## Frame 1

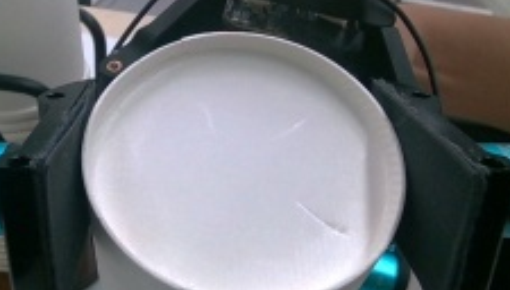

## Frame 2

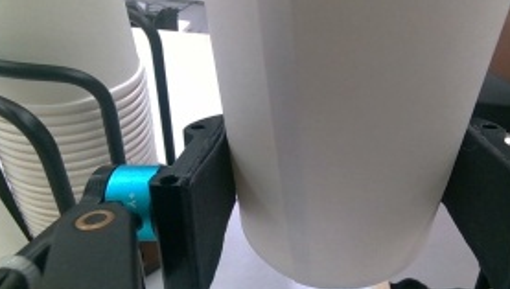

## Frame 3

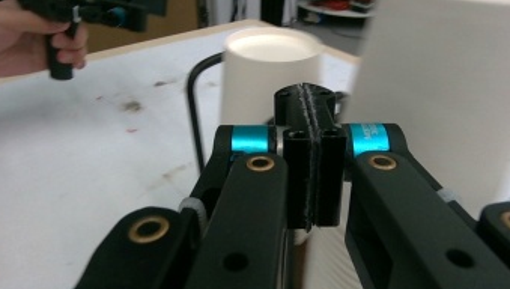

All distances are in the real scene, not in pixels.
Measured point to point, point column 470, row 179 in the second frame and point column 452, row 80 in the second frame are 0.032 metres apart.
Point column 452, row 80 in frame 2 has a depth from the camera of 0.065 metres.
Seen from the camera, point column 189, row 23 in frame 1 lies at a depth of 0.173 metres.
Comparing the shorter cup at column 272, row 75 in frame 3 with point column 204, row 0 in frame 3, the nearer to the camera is the shorter cup at column 272, row 75 in frame 3.
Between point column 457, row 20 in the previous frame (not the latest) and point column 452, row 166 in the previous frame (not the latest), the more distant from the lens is point column 452, row 166 in the previous frame (not the latest).
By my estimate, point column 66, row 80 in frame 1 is 0.201 metres from the camera.
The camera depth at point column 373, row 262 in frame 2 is 0.091 metres.
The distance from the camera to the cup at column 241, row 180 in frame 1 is 0.088 metres.
